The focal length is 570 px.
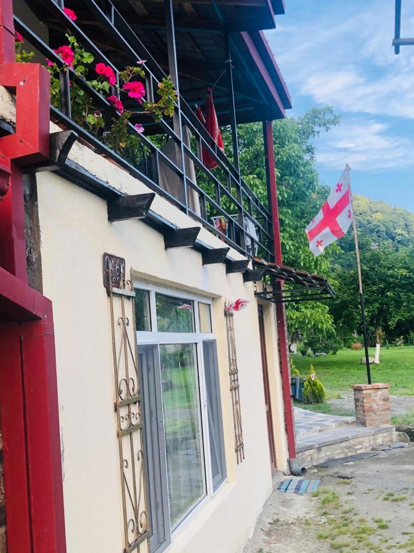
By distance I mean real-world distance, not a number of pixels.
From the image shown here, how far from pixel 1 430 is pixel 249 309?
5.48 metres

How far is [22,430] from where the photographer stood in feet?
6.49

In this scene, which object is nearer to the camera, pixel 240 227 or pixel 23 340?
pixel 23 340

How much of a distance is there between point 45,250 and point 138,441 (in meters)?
1.31

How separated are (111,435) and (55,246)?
3.22ft

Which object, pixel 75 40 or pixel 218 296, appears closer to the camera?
pixel 75 40

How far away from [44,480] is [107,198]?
1.52 meters

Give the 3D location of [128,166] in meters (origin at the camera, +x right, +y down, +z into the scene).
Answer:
(-0.46, -0.64, 3.39)

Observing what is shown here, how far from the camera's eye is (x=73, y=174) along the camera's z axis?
8.48ft

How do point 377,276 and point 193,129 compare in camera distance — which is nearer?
point 193,129

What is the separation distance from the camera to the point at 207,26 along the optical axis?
20.3 ft

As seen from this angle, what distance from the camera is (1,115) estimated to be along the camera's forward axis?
6.56 feet

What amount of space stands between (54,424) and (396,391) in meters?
18.1

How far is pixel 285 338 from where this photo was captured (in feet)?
31.8

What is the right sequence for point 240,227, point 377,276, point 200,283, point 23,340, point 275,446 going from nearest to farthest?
point 23,340 < point 200,283 < point 240,227 < point 275,446 < point 377,276

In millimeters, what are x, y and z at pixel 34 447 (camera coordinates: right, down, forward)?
(-611, 603, 1981)

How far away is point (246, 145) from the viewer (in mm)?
16144

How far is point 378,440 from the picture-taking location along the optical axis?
11.0m

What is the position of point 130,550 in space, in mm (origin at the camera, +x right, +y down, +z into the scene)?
(-381, 1360, 2766)

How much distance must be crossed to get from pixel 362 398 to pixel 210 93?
710 cm

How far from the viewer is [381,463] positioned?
31.1ft

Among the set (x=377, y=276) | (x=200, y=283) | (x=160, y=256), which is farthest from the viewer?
(x=377, y=276)

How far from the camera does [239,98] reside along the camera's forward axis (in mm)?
8344
